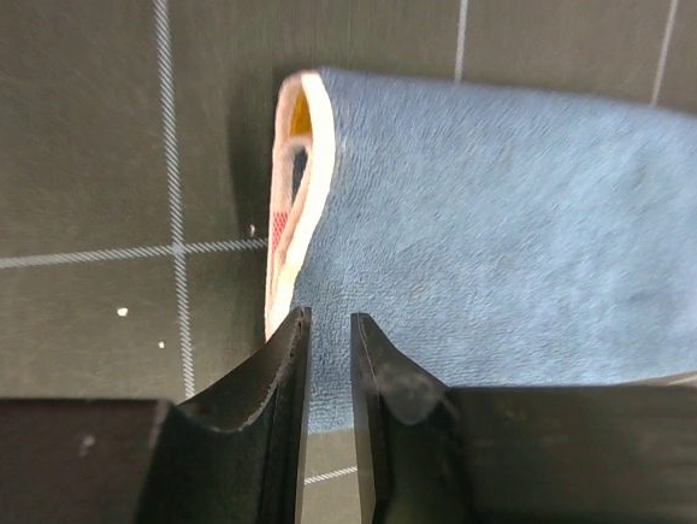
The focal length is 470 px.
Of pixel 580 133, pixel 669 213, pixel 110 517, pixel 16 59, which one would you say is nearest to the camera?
pixel 110 517

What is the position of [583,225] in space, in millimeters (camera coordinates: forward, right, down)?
(205, 101, -16)

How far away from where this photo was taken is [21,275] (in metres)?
0.142

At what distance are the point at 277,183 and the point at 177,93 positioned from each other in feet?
0.135

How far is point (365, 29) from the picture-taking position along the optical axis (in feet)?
0.530

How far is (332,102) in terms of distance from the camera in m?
0.149

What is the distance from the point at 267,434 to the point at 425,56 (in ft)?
0.502

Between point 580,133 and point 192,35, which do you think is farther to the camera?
point 580,133

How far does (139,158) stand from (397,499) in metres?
0.128

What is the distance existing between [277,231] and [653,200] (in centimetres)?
18.6

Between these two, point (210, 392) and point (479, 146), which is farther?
point (479, 146)

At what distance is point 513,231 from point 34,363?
0.179 meters

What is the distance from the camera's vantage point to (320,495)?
0.210m

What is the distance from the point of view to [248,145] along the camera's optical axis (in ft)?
0.516

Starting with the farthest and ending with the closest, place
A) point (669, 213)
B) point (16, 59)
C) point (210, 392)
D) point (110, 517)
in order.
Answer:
point (669, 213), point (16, 59), point (210, 392), point (110, 517)

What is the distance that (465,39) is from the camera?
17.6 centimetres

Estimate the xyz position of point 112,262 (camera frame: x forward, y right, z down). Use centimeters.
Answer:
(15.1, -7.6, 0.0)

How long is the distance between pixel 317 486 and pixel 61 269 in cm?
13.8

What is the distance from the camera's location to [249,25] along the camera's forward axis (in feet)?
0.484

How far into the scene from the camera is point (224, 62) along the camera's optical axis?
5.81 inches

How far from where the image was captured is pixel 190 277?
16.2cm

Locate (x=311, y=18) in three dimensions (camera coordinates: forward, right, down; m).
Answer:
(0.154, -0.012, -0.080)

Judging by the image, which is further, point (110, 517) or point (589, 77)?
point (589, 77)
